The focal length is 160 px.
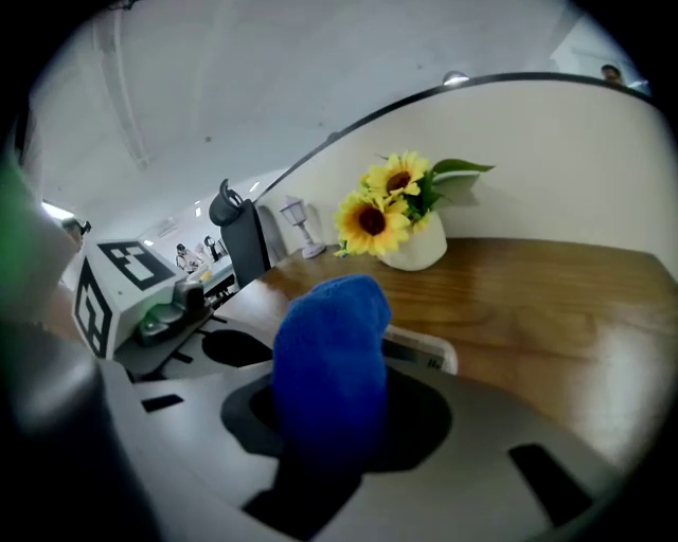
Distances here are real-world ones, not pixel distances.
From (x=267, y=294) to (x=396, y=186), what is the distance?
0.364 meters

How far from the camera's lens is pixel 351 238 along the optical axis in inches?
8.76

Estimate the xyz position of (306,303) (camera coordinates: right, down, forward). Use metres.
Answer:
(-0.020, 0.019, 0.096)

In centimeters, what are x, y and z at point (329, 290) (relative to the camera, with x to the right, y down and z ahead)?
(-0.7, 1.2, 10.6)

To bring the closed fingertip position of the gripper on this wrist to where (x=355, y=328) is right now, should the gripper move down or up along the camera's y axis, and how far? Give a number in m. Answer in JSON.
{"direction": "up", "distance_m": 0.021}

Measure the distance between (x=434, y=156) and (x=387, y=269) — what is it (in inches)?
8.70

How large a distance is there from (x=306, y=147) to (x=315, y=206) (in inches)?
193.62

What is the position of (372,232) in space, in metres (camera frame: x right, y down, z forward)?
(0.045, -0.056, 0.213)

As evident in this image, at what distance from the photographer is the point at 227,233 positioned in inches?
31.69

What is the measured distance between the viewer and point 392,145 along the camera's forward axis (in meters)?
0.248

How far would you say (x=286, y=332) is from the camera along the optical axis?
77 mm

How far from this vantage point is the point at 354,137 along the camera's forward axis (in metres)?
0.280

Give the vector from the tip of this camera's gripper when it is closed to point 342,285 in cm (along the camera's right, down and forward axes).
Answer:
(0.9, -4.5, 0.3)

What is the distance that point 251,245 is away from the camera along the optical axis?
661 millimetres

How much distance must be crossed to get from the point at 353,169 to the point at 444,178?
0.649 ft

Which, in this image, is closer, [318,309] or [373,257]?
[318,309]

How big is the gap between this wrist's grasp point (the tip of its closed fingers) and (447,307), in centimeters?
14.3

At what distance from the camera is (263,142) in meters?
3.031

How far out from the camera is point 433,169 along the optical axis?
18.5cm

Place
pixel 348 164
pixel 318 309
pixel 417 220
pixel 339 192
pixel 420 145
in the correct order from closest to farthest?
pixel 318 309 → pixel 417 220 → pixel 420 145 → pixel 348 164 → pixel 339 192

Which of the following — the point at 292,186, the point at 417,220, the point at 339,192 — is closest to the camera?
the point at 417,220

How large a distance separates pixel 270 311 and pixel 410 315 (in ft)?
0.854

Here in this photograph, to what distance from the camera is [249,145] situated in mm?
2868

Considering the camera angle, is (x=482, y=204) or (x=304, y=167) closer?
(x=482, y=204)

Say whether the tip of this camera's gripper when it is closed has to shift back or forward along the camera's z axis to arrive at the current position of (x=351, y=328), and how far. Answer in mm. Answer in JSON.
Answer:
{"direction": "back", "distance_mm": 20}

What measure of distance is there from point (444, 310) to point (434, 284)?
0.050 m

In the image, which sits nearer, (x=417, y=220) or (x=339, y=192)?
(x=417, y=220)
